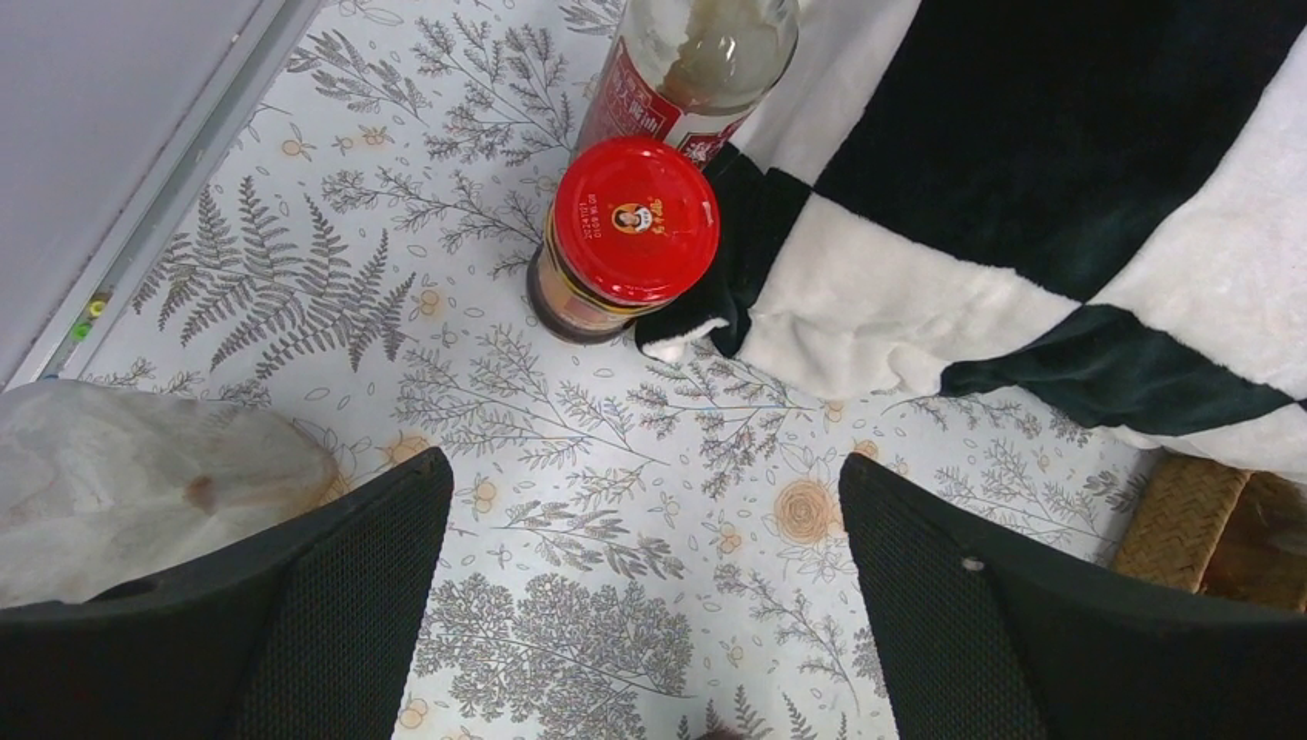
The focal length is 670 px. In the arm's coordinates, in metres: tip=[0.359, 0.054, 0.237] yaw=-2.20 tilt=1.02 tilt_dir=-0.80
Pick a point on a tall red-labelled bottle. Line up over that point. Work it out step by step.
Tall red-labelled bottle: pixel (686, 63)
Spot straight below the gripper: (536, 460)
Offset right in the image ≈ 0.030 m
Offset up in the image ≈ 0.138 m
Image right, in the arm's axes = (cos(yaw), sin(yaw)) = (cos(-2.20), sin(-2.20)) = (-0.589, -0.808)
Image up, in the arm's axes = (-sin(yaw), cos(yaw)) = (0.808, -0.589)
Move = offset right × image right + offset up × image up = 0.030 × (-0.589, -0.808) + 0.138 × (0.808, -0.589) = (0.094, -0.106) m
New position = tip + move = (0.359, 0.054) + (0.094, -0.106) = (0.453, -0.052) m
Distance to move = √(0.094² + (-0.106)²) = 0.142 m
Lined up before the move (within 0.02 m)? 0.142 ≥ 0.02, so no
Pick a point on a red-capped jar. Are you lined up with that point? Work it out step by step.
Red-capped jar: pixel (632, 222)
Spot straight below the gripper: (536, 460)
Offset right in the image ≈ 0.018 m
Offset up in the image ≈ 0.090 m
Image right, in the arm's axes = (cos(yaw), sin(yaw)) = (cos(-2.20), sin(-2.20)) = (-0.589, -0.808)
Image up, in the arm's axes = (-sin(yaw), cos(yaw)) = (0.808, -0.589)
Move = offset right × image right + offset up × image up = 0.018 × (-0.589, -0.808) + 0.090 × (0.808, -0.589) = (0.062, -0.068) m
New position = tip + move = (0.359, 0.054) + (0.062, -0.068) = (0.421, -0.014) m
Distance to move = √(0.062² + (-0.068)²) = 0.092 m
Lined up (within 0.02 m)? 0.092 ≥ 0.02, so no
